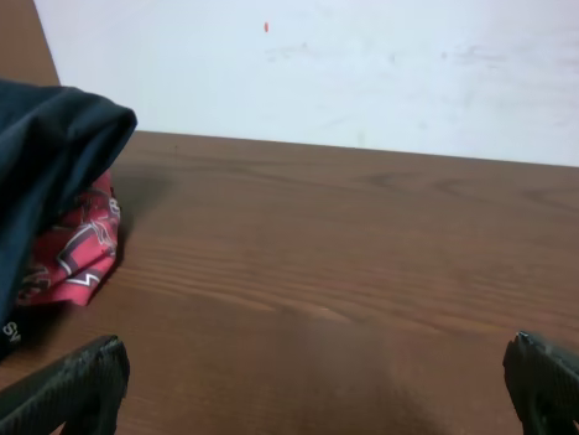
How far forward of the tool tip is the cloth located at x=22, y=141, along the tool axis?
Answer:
202 mm.
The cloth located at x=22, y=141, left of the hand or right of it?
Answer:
Left.
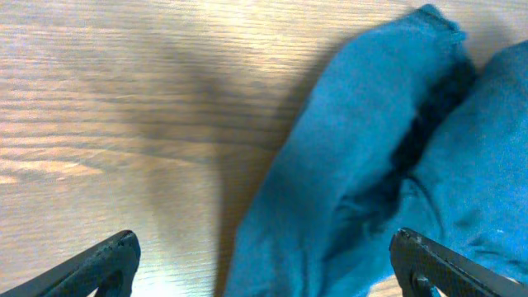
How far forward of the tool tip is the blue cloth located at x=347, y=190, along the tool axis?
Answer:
90 mm.
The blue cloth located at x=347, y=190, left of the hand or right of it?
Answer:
Right.
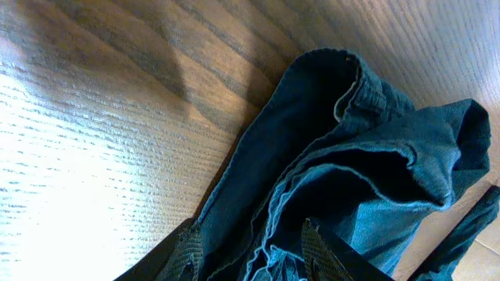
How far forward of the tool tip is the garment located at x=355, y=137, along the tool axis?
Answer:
43 mm.
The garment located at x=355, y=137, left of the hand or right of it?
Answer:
Right.
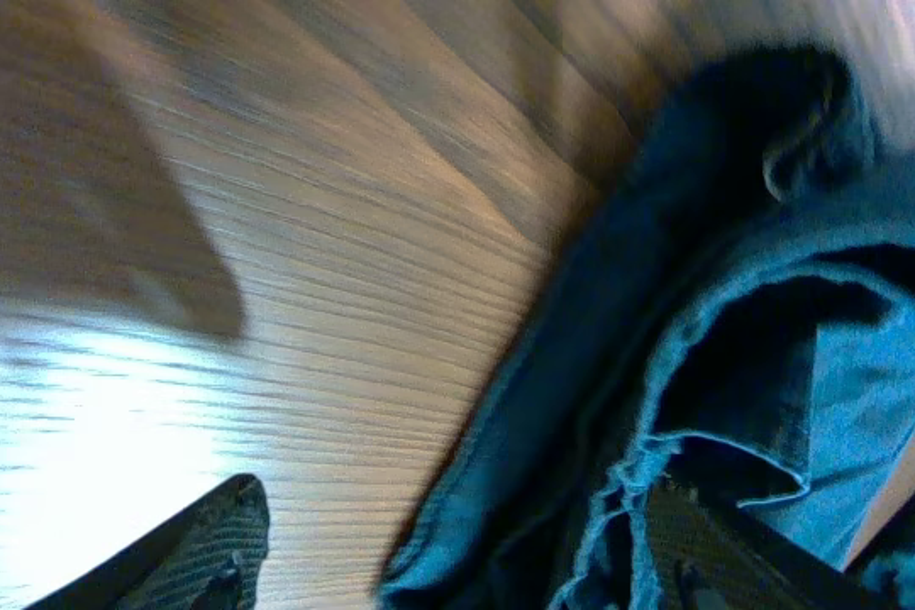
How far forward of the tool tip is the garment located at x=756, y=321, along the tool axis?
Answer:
68 mm.
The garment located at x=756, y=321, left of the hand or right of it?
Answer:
Right.
